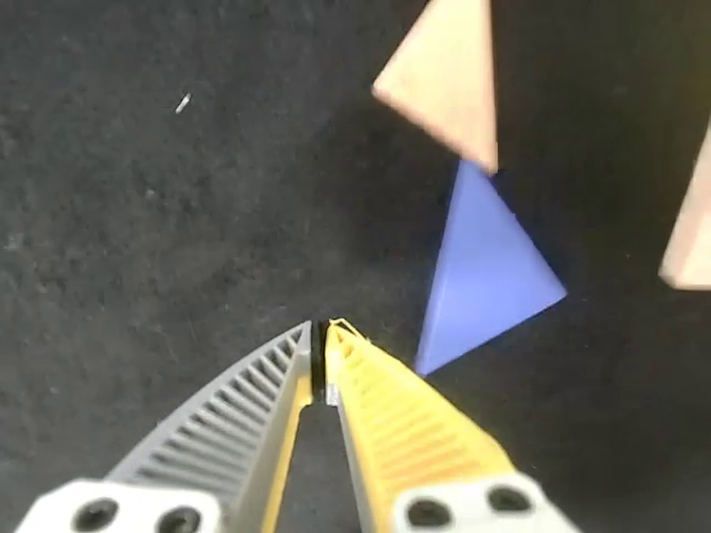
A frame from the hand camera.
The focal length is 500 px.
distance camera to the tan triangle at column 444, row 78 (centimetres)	11.4
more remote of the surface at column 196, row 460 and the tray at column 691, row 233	tray at column 691, row 233
